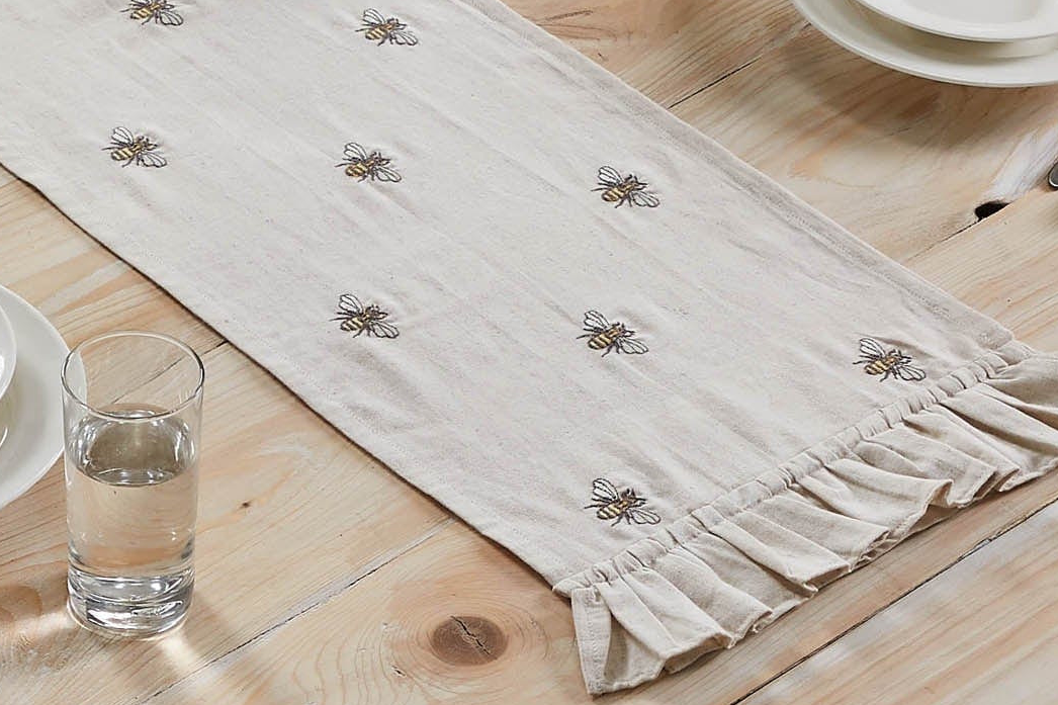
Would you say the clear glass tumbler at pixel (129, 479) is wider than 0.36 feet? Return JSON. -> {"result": false}
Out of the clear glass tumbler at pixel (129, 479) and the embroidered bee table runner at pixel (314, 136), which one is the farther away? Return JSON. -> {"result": "embroidered bee table runner"}
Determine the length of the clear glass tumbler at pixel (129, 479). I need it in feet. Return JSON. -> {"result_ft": 0.5}
